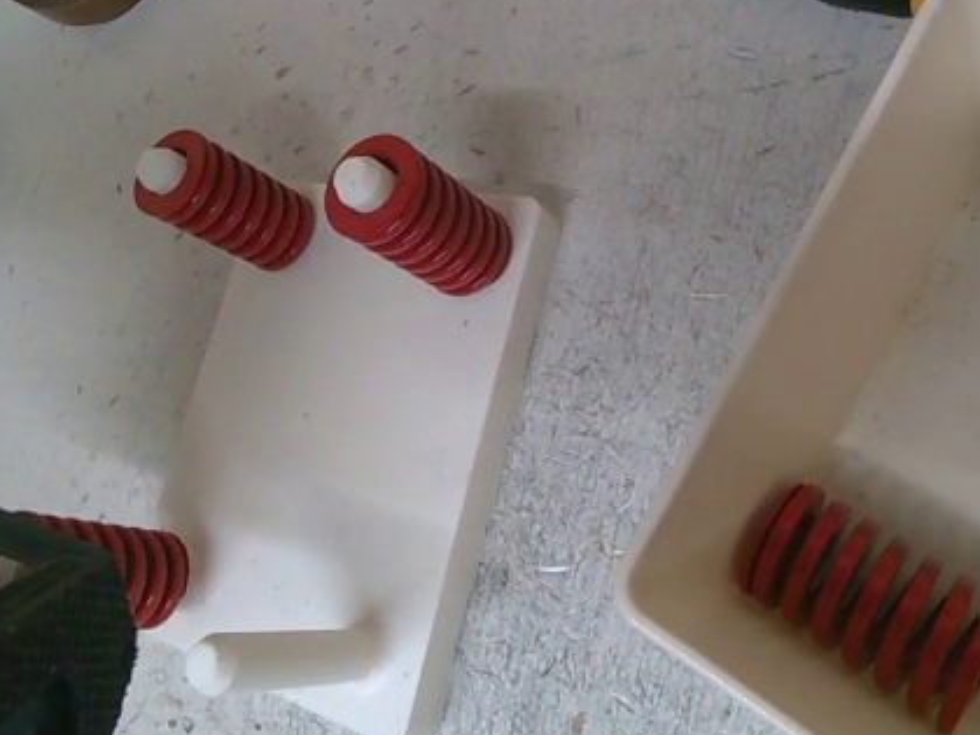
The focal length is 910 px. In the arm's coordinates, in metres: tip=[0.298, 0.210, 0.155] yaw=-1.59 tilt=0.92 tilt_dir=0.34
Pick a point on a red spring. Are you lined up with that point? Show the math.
Red spring: at (808, 572)
Spot straight below the gripper: (780, 615)
Offset right in the picture: about 0.007 m
Offset up in the picture: about 0.009 m
Picture right, in the arm's axes = (cos(yaw), sin(yaw)) = (cos(-1.59), sin(-1.59)) = (-0.019, -1.000)
Picture up, in the arm's axes = (-sin(yaw), cos(yaw)) = (1.000, -0.019)
Move = offset right * picture right + offset up * picture up = 0.007 * (-0.019, -1.000) + 0.009 * (1.000, -0.019) = (0.009, -0.007) m
Goal = tip + move = (0.298, 0.210) + (0.009, -0.007) = (0.307, 0.203) m
Distance to move = sqrt(0.009^2 + (-0.007)^2) = 0.011 m
Lined up (within 0.02 m)? 0.011 < 0.02, so yes
